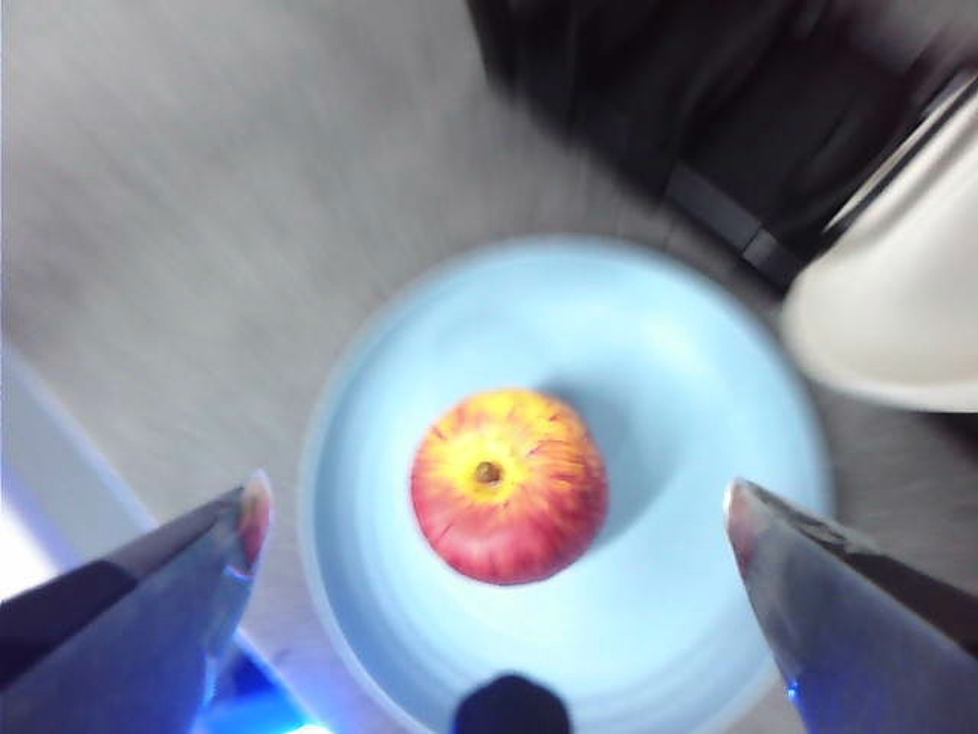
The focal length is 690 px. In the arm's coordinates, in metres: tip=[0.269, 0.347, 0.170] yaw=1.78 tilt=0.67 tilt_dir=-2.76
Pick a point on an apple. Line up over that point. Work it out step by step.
Apple: pixel (511, 487)
Going straight down, the gripper lands at: (535, 524)
Offset right in the picture ≈ -0.008 m
Offset up in the picture ≈ 0.012 m
Picture right, in the arm's axes = (cos(yaw), sin(yaw)) = (cos(1.78), sin(1.78)) = (-0.208, 0.978)
Picture up, in the arm's axes = (-sin(yaw), cos(yaw)) = (-0.978, -0.208)
Move = offset right × picture right + offset up × picture up = -0.008 × (-0.208, 0.978) + 0.012 × (-0.978, -0.208) = (-0.010, -0.010) m
Goal = tip + move = (0.269, 0.347) + (-0.010, -0.010) = (0.259, 0.337) m
Distance to move = √((-0.010)² + (-0.010)²) = 0.014 m
Lined up already (within 0.02 m)? 0.014 < 0.02, so yes
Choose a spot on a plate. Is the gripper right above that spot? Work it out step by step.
Plate: pixel (674, 398)
Going straight down, the gripper lands at: (535, 524)
Offset right in the picture ≈ 0.052 m
Offset up in the picture ≈ 0.054 m
Picture right, in the arm's axes = (cos(yaw), sin(yaw)) = (cos(1.78), sin(1.78)) = (-0.208, 0.978)
Picture up, in the arm's axes = (-sin(yaw), cos(yaw)) = (-0.978, -0.208)
Move = offset right × picture right + offset up × picture up = 0.052 × (-0.208, 0.978) + 0.054 × (-0.978, -0.208) = (-0.064, 0.040) m
Goal = tip + move = (0.269, 0.347) + (-0.064, 0.040) = (0.205, 0.387) m
Distance to move = √((-0.064)² + 0.040²) = 0.075 m
Lined up (within 0.02 m)? 0.075 ≥ 0.02, so no
